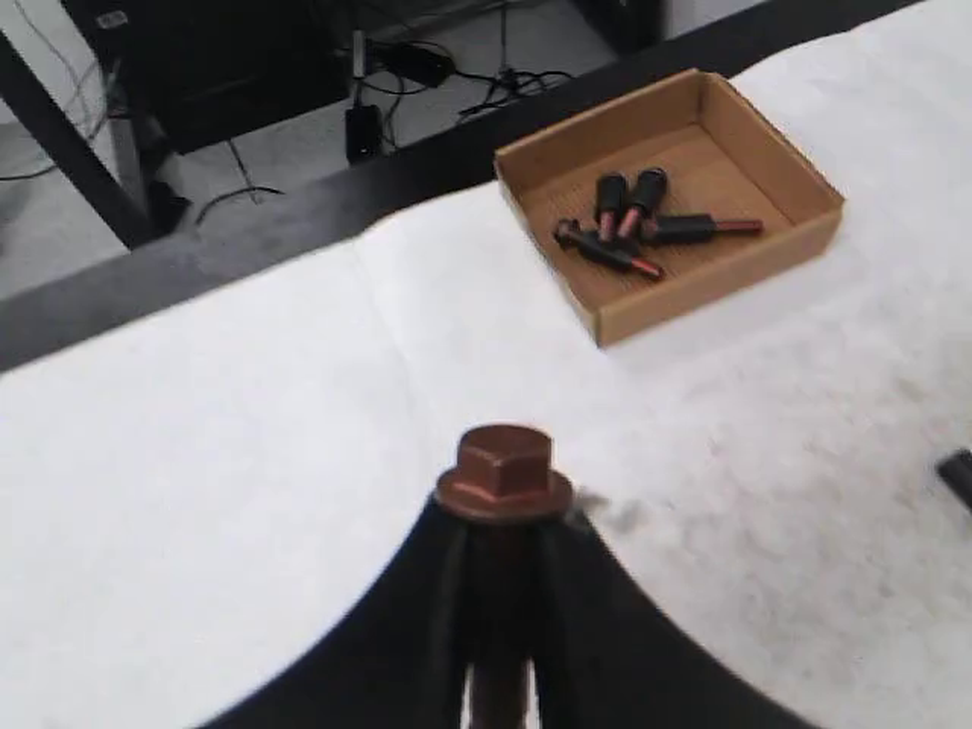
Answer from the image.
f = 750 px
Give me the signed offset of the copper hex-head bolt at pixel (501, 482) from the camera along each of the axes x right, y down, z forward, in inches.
(0.1, 0.8, 4.2)
